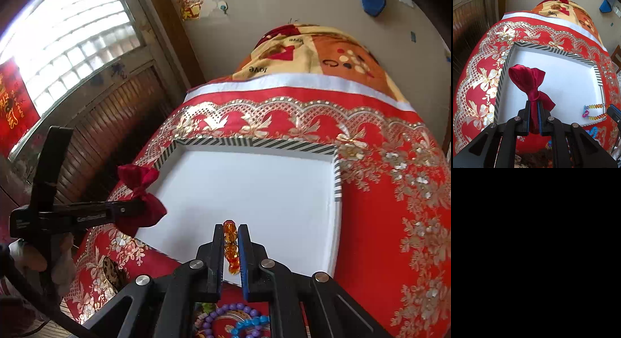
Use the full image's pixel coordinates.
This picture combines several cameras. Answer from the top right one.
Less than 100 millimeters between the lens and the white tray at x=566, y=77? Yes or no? No.
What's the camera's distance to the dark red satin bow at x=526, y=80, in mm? ~112 millimeters.
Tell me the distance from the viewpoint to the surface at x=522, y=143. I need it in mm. ~147 millimeters.
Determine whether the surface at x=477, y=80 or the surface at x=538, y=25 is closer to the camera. The surface at x=477, y=80.
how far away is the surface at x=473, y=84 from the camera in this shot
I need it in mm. ~173 millimeters.
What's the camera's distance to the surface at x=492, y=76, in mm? ~196 millimeters.
